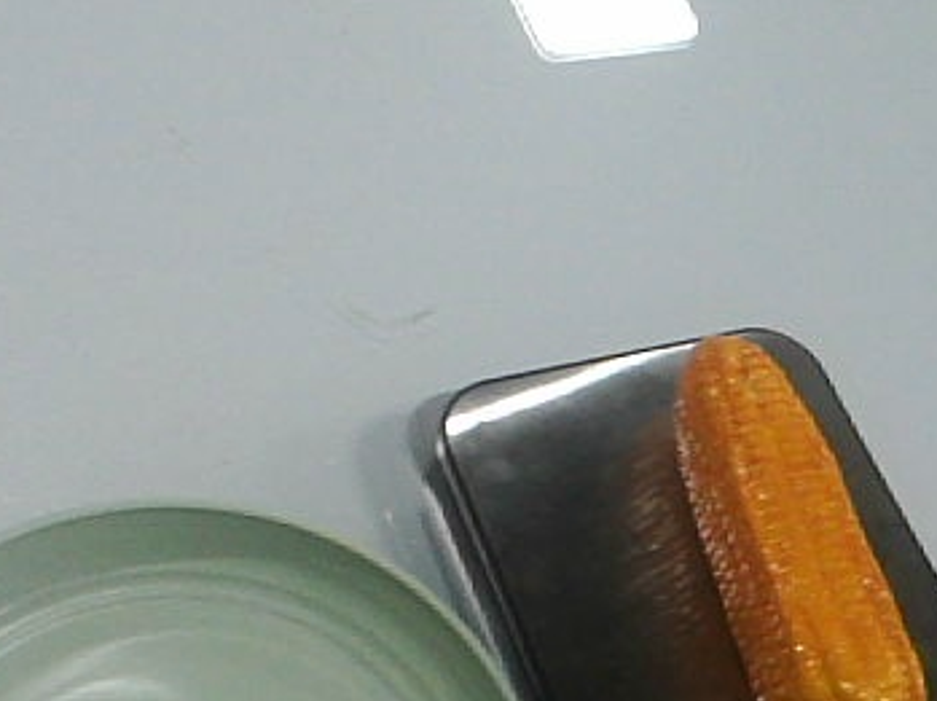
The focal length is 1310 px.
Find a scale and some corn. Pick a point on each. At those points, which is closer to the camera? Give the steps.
Scale: at (562, 514), depth ~ 39.2 cm
Corn: at (812, 608), depth ~ 35.2 cm
Comparison: 35.2 < 39.2
Closer: corn
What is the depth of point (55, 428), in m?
0.41
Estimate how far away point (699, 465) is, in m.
0.39
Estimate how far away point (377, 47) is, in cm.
52.7
